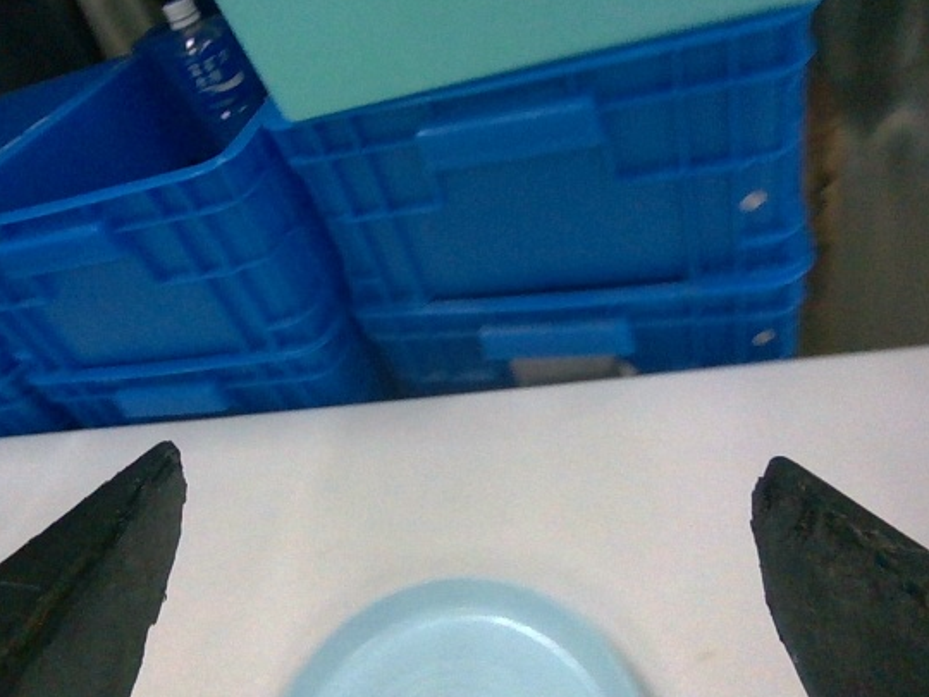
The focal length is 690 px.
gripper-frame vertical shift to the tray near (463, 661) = down 25.0 cm
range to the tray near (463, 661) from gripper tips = 28.3 cm
